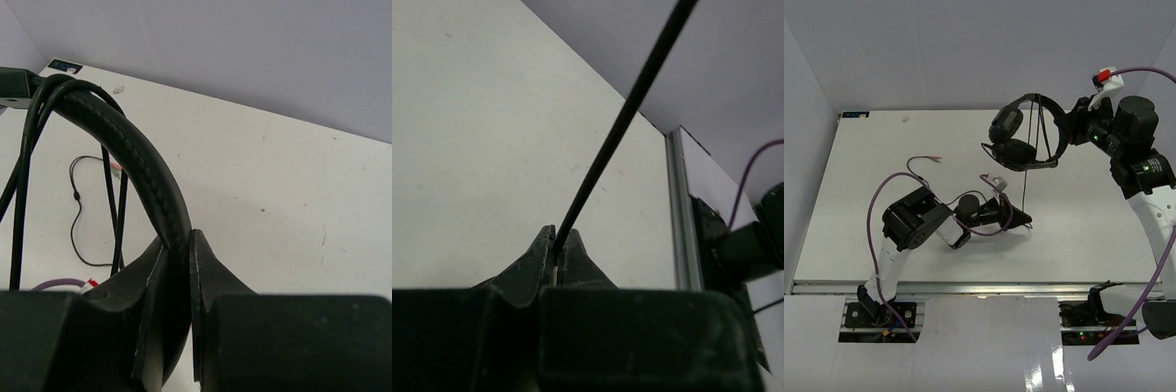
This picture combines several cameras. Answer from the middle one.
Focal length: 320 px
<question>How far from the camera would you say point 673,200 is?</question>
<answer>17.2 inches.</answer>
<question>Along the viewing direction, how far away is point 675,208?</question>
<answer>16.7 inches.</answer>
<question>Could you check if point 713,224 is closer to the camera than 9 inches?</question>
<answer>No.</answer>
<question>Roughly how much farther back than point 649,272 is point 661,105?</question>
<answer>10.8 inches.</answer>
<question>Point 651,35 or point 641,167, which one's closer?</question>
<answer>Point 641,167.</answer>
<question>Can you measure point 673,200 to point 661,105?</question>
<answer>8.5 inches.</answer>
